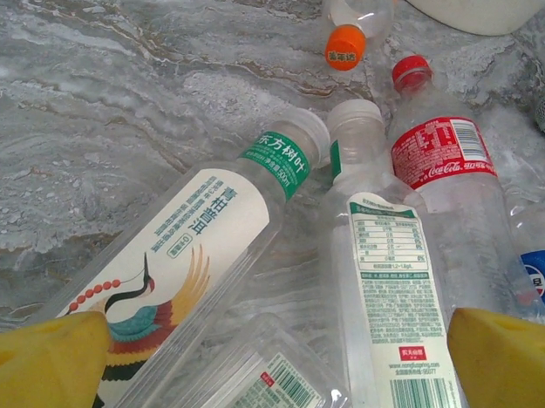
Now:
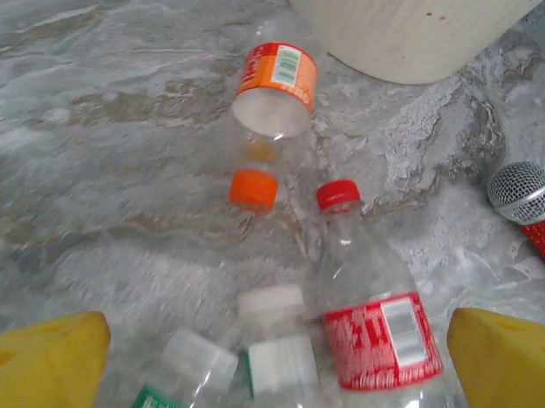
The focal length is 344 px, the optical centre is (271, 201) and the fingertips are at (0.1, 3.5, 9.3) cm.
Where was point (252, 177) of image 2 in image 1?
[347, 28]
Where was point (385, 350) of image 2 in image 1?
[453, 149]
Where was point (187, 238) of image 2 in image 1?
[284, 86]
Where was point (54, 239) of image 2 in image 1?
[185, 61]
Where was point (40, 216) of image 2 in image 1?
[176, 45]
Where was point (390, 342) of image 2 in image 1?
[457, 143]
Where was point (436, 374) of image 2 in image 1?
[494, 175]
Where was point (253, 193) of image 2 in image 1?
[347, 39]
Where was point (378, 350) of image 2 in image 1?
[446, 149]
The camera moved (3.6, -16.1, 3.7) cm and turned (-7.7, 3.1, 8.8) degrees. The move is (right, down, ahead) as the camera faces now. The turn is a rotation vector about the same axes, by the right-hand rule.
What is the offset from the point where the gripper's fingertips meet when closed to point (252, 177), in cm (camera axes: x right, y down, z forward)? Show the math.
Same point in image 1: (347, 28)
Lens distortion: small
Corrected for the turn = (347, 28) rotated by (7.7, -3.1, -8.8) degrees = (300, -42)
Disparity in y = -42 - 177 = -219 px
Pixels from centre = -42 - 201 = -243 px
Depth = (focal length * move down - pixels from centre * move ahead) / disparity = (344 * (-16.1) - (-243) * 3.7) / (-219) = (-5538.4 - (-899.1)) / (-219) = -4639.3 / (-219) = 21.2 cm
Right of the camera = (x - centre x) * depth / focal length = (252 - 271) * 21.2 / 344 = -1.2 cm
Down from the camera = (y - centre y) * depth / focal length = (177 - 201) * 21.2 / 344 = -1.5 cm
Offset = (right, down, depth) - fingertips = (-1.2, -1.5, 21.2) - (0.1, 3.5, 9.3) = (-1.3, -5.0, 11.9) cm
Between the fingers? no
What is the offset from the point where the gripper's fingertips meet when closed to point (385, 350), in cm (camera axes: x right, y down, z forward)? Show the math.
Same point in image 1: (453, 149)
Lens distortion: small
Corrected for the turn = (453, 149) rotated by (7.7, -3.1, -8.8) degrees = (422, 76)
Disparity in y = 76 - 350 = -274 px
Pixels from centre = 76 - 201 = -125 px
Depth = (focal length * move down - pixels from centre * move ahead) / disparity = (344 * (-16.1) - (-125) * 3.7) / (-274) = (-5538.4 - (-462.5)) / (-274) = -5075.9 / (-274) = 18.5 cm
Right of the camera ≈ 6.2 cm
Down from the camera ≈ 8.2 cm
Offset = (right, down, depth) - fingertips = (6.2, 8.2, 18.5) - (0.1, 3.5, 9.3) = (6.1, 4.7, 9.2) cm
Between the fingers? no
